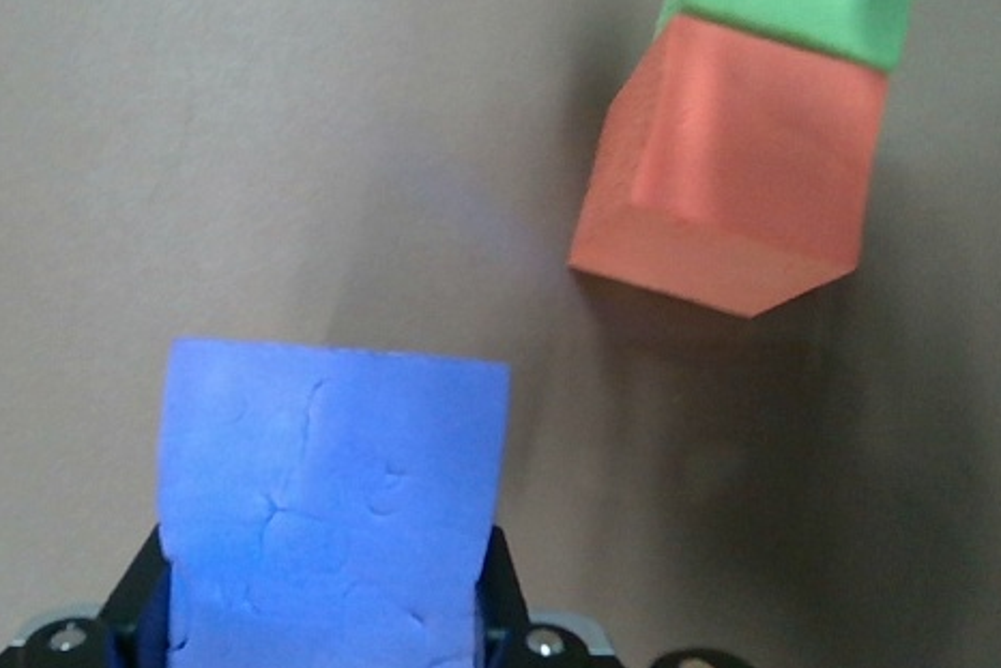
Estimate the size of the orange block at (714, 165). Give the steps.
Actual size ≈ 7.8 cm
Edges: (601, 134), (864, 208)
Size in pixels = √((864 - 601)² + (208 - 134)²) = 273 px
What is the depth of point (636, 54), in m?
0.290
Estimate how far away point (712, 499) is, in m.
0.254
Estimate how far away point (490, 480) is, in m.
0.134
